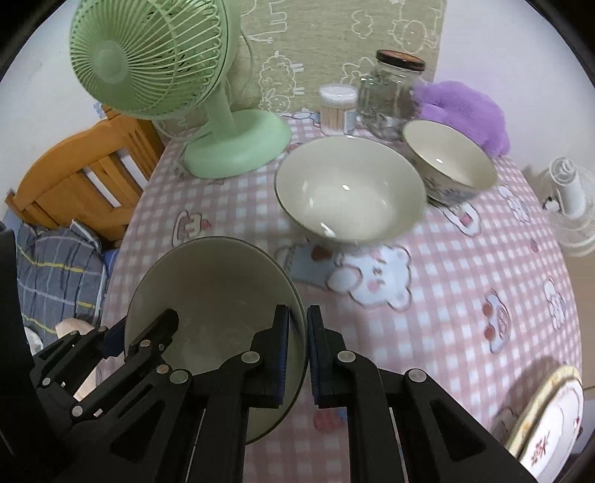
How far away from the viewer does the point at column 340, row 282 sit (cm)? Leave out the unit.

20.6

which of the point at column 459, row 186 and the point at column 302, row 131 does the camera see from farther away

point at column 302, row 131

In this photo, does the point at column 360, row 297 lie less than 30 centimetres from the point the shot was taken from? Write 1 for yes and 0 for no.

1

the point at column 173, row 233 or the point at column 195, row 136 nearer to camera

point at column 173, row 233

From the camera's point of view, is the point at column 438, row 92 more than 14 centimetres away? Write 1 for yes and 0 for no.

1

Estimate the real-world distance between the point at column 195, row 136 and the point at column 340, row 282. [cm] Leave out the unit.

31.7

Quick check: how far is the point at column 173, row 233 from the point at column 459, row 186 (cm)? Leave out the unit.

31.4

